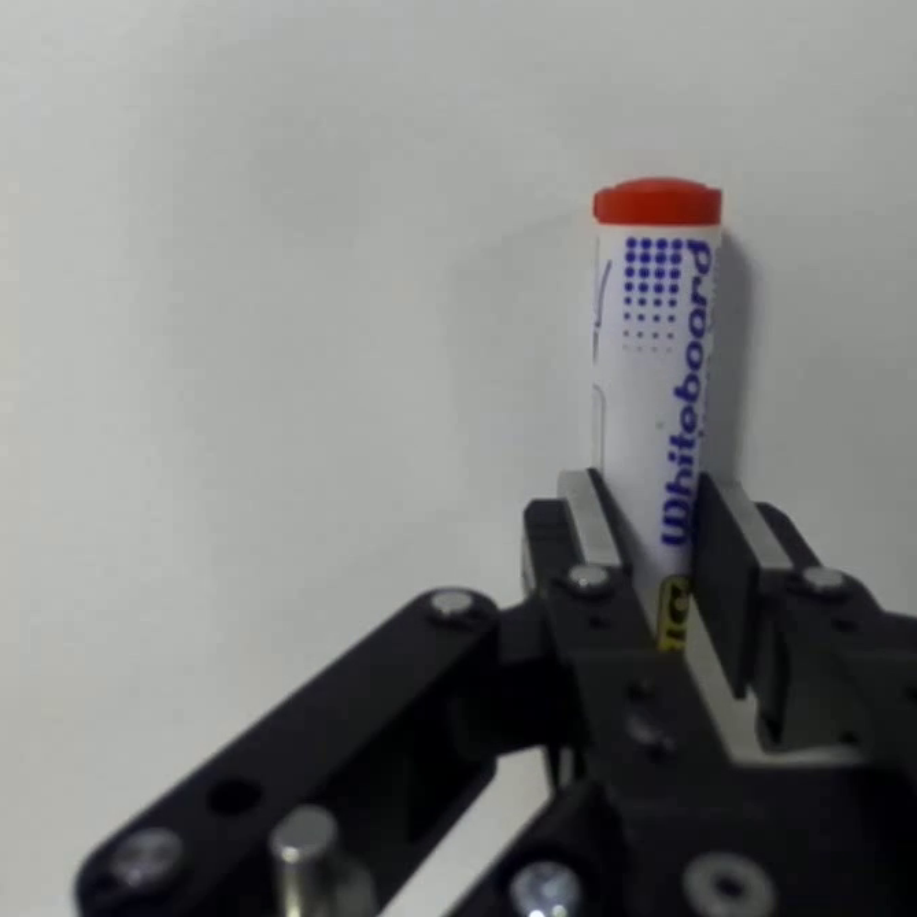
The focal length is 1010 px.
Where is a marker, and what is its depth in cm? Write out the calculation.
Pixel: (659, 215)
Opposite edges: (592, 413), (705, 414)
Apparent span = √((705 - 592)² + (414 - 413)²) = 113 px
Actual span ≈ 1.8 cm
Depth = focal length × actual span / apparent span = 1010 × 1.8 / 113 = 16.1 cm
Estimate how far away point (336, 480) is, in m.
0.19
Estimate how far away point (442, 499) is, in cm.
18.8
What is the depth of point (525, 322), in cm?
18.0
